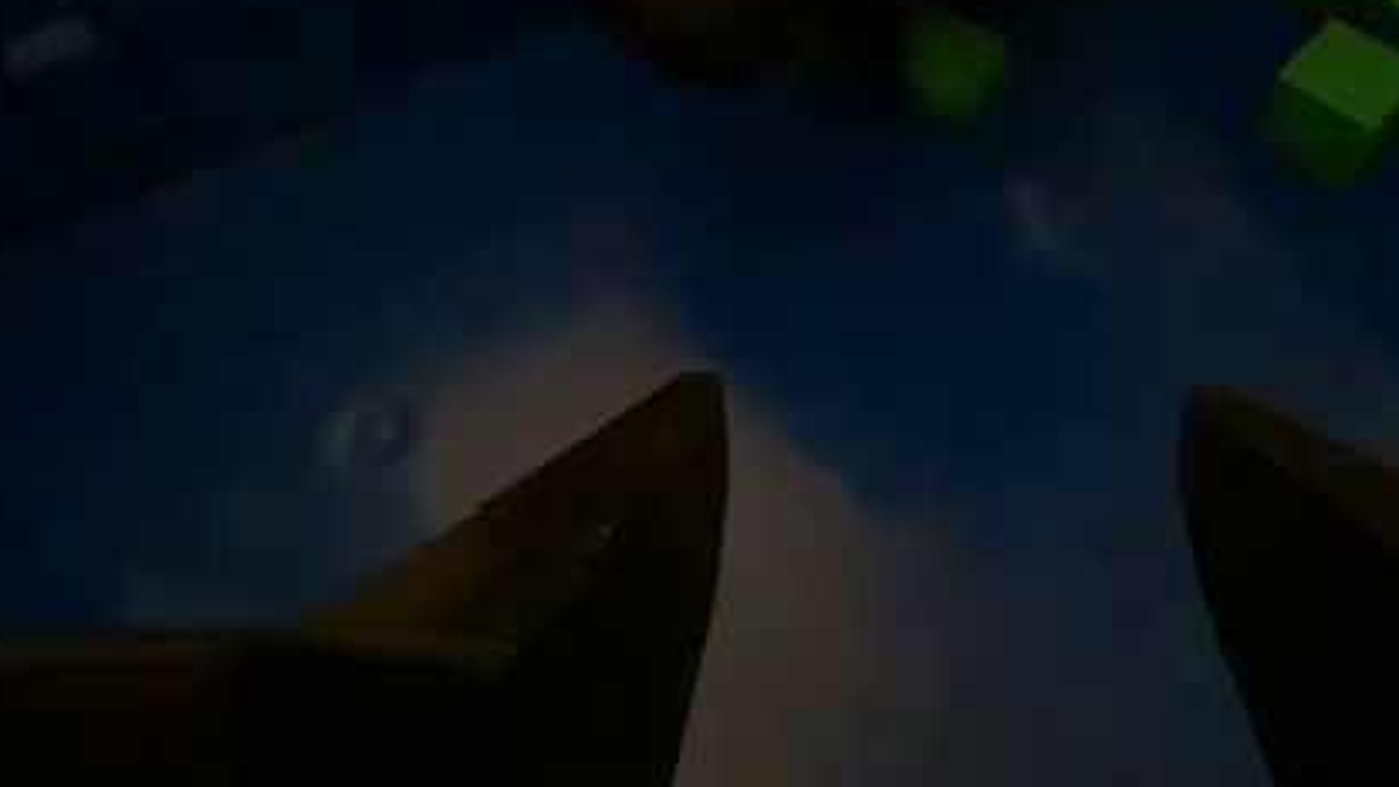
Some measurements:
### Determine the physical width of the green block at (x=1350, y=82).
That'd be about 3.3 centimeters.

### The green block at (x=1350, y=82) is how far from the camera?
30.3 centimeters, roughly.

